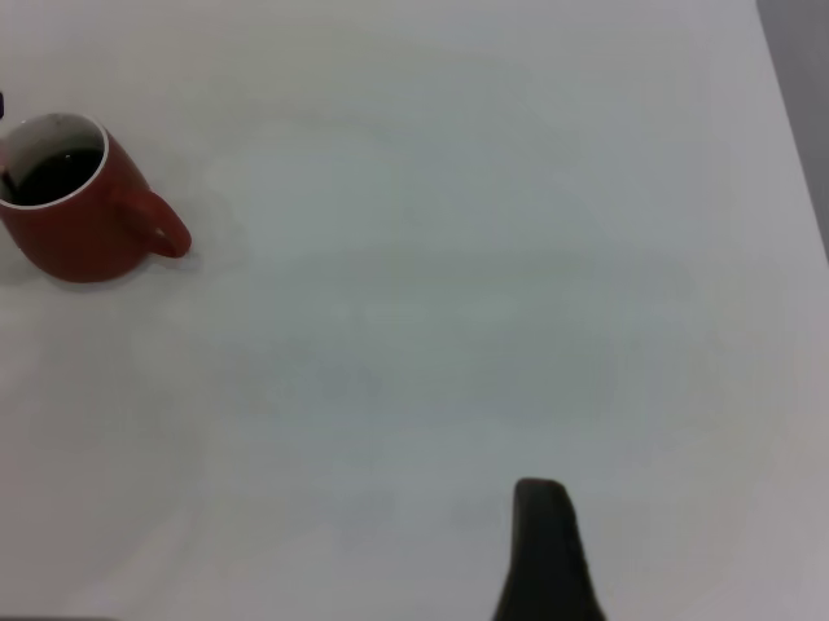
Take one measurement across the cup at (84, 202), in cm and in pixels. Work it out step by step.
Real span ≈ 9.7 cm
Endpoints: (24, 252), (133, 163)
Span in the image = √((133 - 24)² + (252 - 163)²) = 141 px
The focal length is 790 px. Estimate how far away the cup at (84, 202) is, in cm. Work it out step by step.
Distance = focal length × real span / span in the image = 790 × 9.7 / 141 = 54.3 cm
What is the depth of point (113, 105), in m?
0.651
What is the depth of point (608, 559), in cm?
46.6
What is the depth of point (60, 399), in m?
0.524
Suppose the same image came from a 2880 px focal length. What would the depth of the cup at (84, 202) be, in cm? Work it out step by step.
Distance = focal length × real span / span in the image = 2880 × 9.7 / 141 = 198.1 cm
